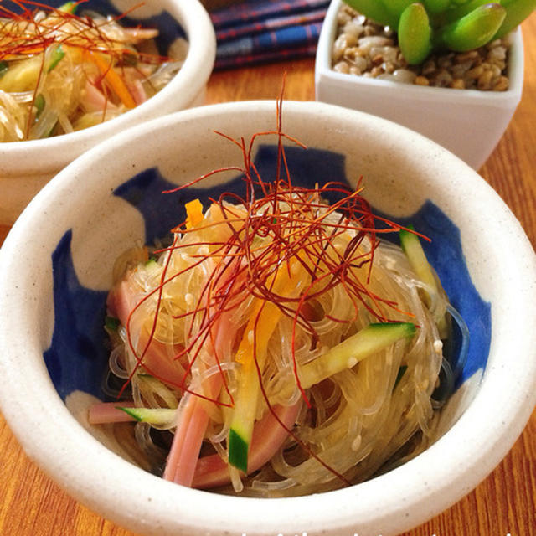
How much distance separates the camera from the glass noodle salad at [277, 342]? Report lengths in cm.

20.9 centimetres

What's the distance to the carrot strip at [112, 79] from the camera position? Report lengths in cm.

29.1 centimetres

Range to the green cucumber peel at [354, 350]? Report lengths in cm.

20.4 centimetres

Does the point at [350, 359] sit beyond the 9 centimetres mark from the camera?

Yes

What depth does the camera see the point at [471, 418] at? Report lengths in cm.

18.5 centimetres

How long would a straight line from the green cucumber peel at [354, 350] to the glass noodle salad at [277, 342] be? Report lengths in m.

0.017 metres

